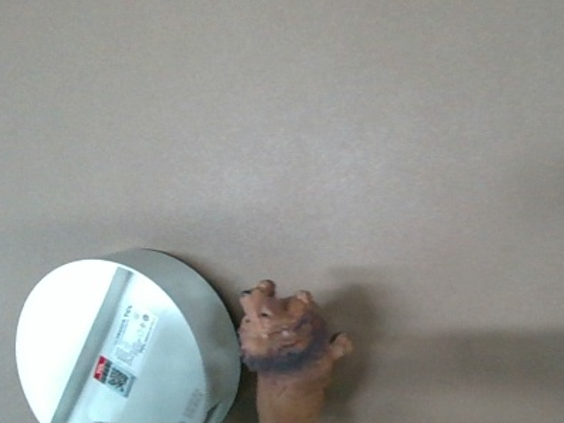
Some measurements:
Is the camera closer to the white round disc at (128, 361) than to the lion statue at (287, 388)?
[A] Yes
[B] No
[B] No
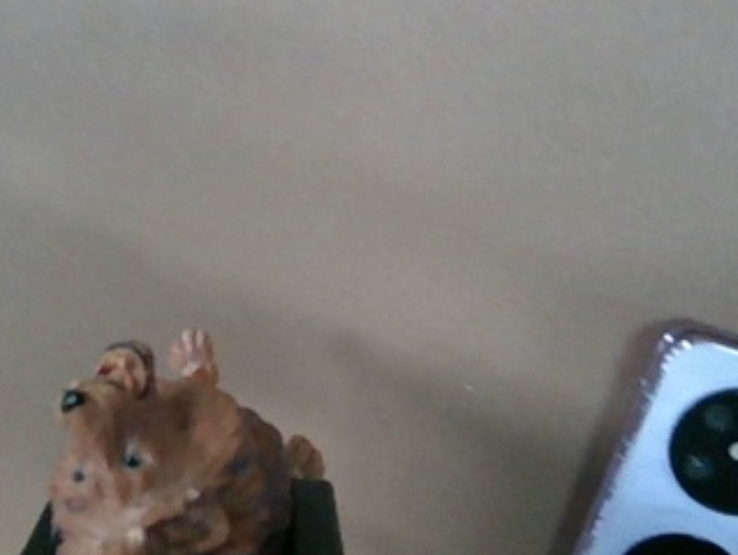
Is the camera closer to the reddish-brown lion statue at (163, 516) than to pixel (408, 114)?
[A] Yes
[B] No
[A] Yes
